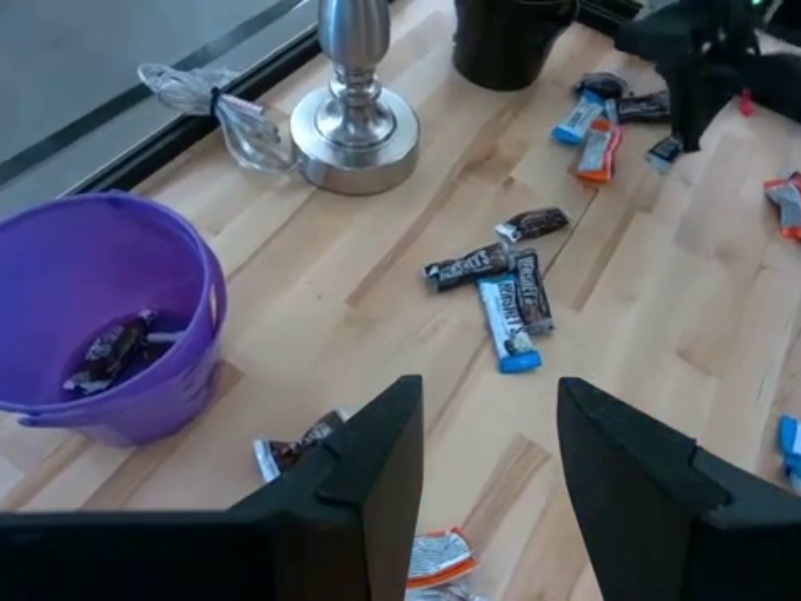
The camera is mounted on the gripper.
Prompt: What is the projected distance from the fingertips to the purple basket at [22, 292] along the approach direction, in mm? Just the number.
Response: 231

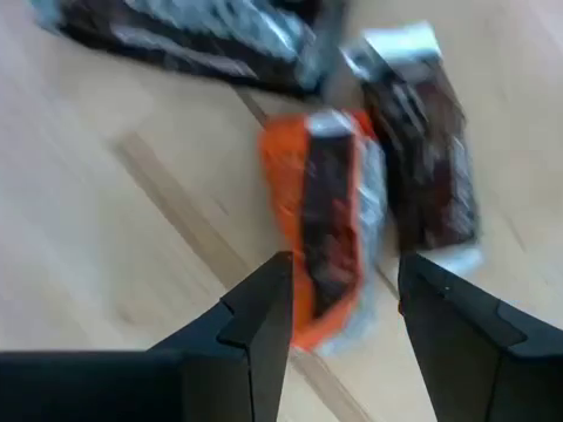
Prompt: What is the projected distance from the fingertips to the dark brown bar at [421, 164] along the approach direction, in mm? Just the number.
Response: 13

